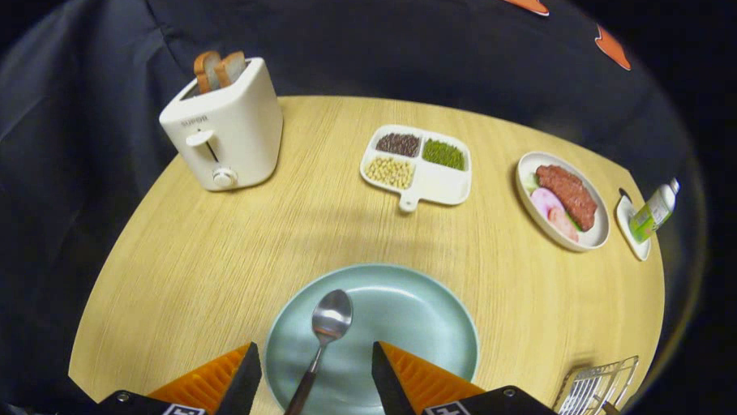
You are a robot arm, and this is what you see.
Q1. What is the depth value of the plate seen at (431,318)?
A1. 253 mm

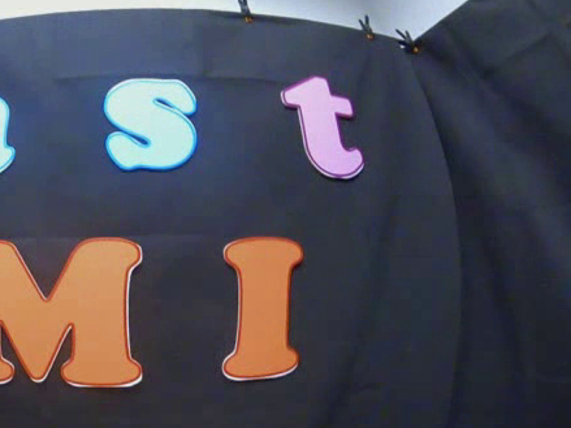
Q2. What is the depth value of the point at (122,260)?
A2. 738 mm

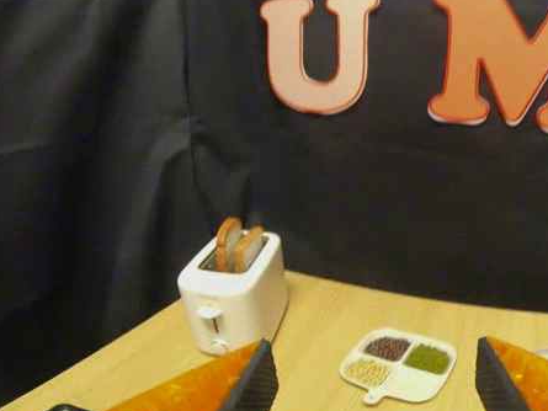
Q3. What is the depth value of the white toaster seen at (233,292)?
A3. 580 mm

